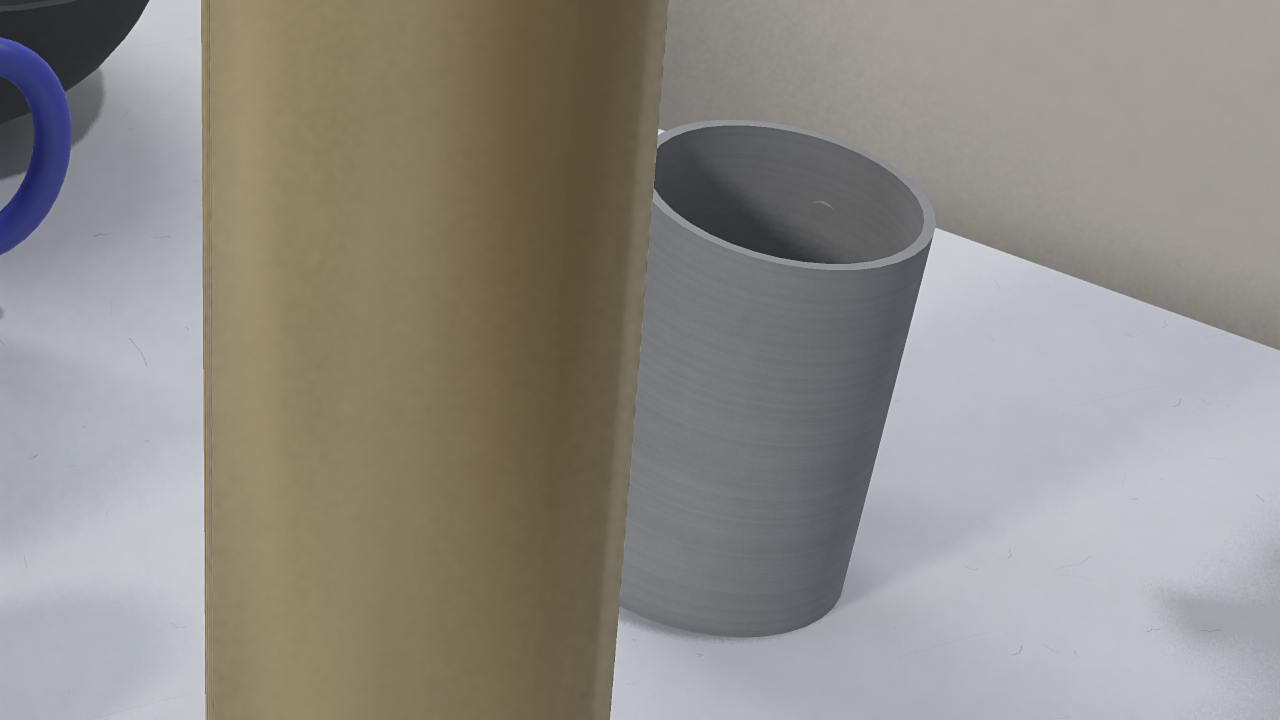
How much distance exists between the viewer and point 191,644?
1.06 metres

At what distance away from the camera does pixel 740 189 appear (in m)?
1.13

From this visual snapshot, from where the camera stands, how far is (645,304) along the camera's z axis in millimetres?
1081

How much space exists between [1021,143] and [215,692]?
939 mm

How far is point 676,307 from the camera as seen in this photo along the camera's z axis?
107.3 centimetres

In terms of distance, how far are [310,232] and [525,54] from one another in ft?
0.14

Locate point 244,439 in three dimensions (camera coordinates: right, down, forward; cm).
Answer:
(-5.7, 1.1, 63.1)

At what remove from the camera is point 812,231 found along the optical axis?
1133 millimetres

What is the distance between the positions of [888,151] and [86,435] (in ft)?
1.75

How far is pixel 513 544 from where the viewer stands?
633 millimetres

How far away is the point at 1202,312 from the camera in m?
1.58

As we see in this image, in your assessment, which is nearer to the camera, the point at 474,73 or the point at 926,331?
the point at 474,73

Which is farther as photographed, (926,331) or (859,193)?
(926,331)

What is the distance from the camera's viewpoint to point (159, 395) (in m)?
1.16

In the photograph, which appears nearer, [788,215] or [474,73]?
[474,73]

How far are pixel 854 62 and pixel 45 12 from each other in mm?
461

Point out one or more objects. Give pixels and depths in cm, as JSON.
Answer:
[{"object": "mug", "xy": [764, 371], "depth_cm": 107.2}]

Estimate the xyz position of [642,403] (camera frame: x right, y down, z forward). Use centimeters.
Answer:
(0.1, 1.1, 108.9)
